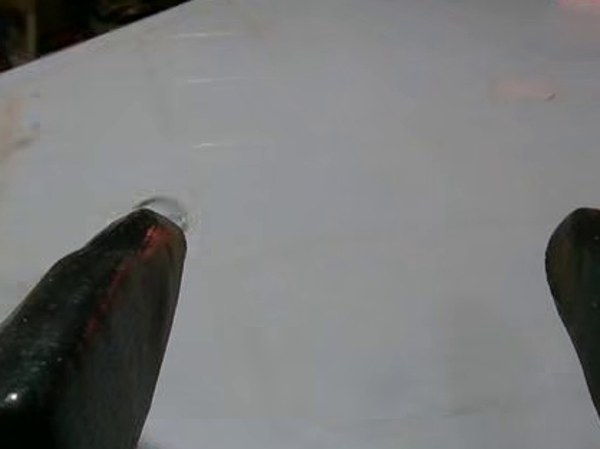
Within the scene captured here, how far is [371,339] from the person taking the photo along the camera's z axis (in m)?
0.243

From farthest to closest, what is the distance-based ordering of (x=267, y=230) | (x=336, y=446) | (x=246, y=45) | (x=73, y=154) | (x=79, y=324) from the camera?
(x=246, y=45)
(x=73, y=154)
(x=267, y=230)
(x=336, y=446)
(x=79, y=324)

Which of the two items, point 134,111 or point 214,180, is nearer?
point 214,180

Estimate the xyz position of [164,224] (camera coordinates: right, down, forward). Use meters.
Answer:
(-0.022, 0.000, 0.095)

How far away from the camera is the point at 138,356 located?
0.265 ft

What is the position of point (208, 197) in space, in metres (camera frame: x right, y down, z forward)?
(-0.051, -0.015, 0.325)

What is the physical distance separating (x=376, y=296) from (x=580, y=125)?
0.239 m

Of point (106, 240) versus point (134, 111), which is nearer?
point (106, 240)

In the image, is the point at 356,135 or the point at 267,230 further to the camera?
the point at 356,135

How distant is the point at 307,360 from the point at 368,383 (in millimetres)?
26

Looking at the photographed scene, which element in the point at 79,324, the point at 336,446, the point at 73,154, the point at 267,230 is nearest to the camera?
the point at 79,324

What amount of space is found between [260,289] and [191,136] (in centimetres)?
15.4

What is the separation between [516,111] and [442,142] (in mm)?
83

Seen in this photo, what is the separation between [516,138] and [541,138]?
0.018 m

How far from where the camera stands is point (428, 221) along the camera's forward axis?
1.014ft

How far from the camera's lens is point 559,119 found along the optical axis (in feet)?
1.349

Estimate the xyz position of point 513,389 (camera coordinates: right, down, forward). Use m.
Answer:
(0.082, 0.063, 0.222)

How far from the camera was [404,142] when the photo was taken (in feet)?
1.243

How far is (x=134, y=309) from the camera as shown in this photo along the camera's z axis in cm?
7.8

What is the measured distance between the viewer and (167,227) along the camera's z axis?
9.5 centimetres

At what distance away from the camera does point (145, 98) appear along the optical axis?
42.9 cm

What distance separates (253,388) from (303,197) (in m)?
0.131

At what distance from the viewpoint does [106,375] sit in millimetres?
70
